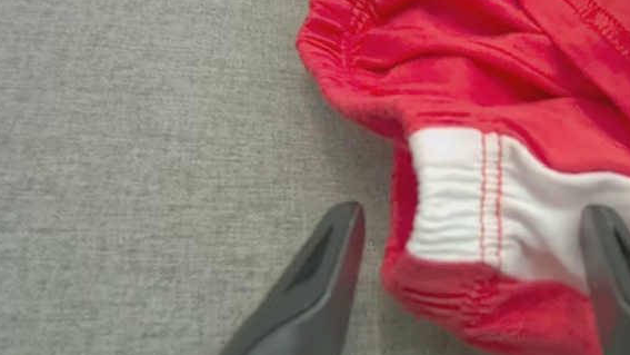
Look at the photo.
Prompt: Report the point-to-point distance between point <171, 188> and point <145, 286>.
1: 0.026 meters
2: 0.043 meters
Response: 1

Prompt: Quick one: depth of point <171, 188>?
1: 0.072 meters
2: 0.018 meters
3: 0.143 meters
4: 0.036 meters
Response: 3

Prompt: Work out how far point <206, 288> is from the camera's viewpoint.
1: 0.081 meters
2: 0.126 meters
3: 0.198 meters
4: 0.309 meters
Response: 2

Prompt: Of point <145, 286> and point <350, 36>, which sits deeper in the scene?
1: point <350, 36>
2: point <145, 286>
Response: 1

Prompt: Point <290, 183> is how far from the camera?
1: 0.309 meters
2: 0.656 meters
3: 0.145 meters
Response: 3

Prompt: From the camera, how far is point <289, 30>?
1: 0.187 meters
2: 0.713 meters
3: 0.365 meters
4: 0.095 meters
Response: 1

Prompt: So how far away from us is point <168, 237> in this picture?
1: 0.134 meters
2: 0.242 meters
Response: 1

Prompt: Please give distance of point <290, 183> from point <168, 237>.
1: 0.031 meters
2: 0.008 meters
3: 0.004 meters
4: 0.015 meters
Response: 1

